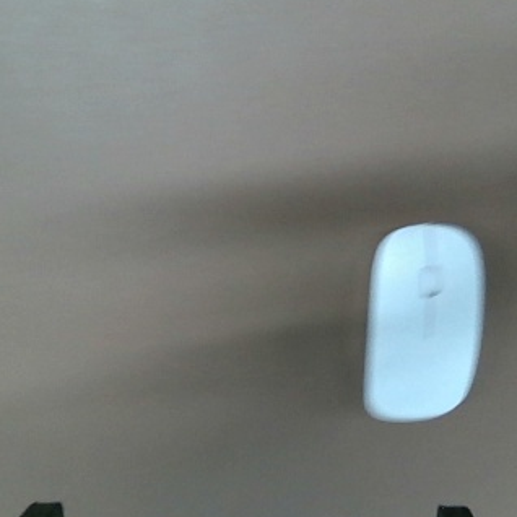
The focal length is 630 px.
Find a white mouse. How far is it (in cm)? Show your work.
Location: (428, 267)
Opposite edges: (368, 319), (479, 326)
Apparent size = sqrt((479 - 368)^2 + (326 - 319)^2) = 111 px
Real size ≈ 6.2 cm
Distance = focal length * real size / apparent size = 630 * 6.2 / 111 = 35.2 cm
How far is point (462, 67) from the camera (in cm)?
31.7
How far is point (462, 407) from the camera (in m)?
0.38
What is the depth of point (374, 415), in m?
0.37
